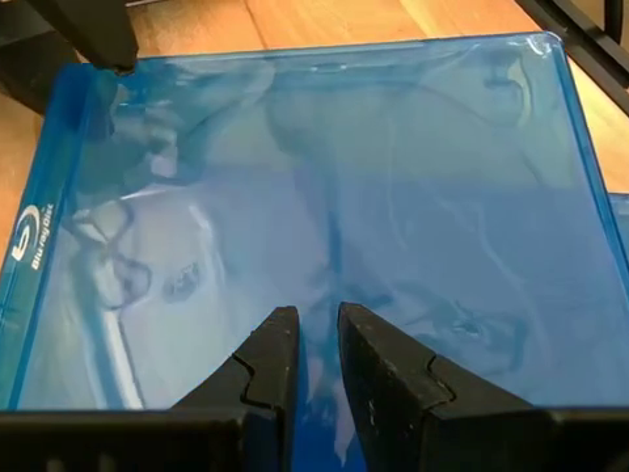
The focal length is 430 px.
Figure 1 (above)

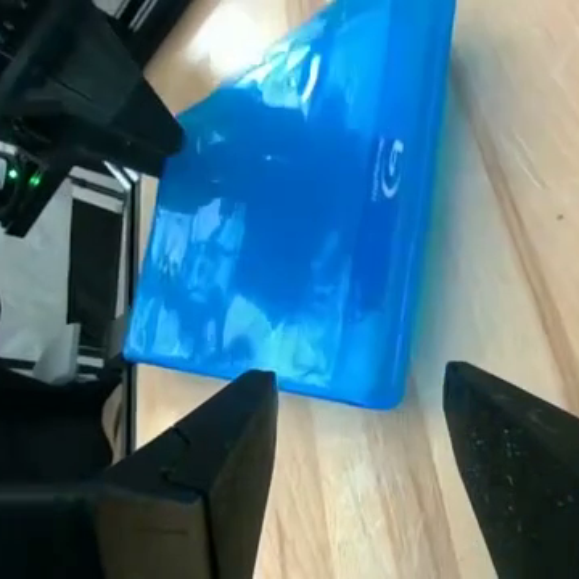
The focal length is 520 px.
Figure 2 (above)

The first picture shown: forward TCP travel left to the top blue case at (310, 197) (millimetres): 48
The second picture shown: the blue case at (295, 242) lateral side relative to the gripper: left
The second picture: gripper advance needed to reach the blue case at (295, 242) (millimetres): 84
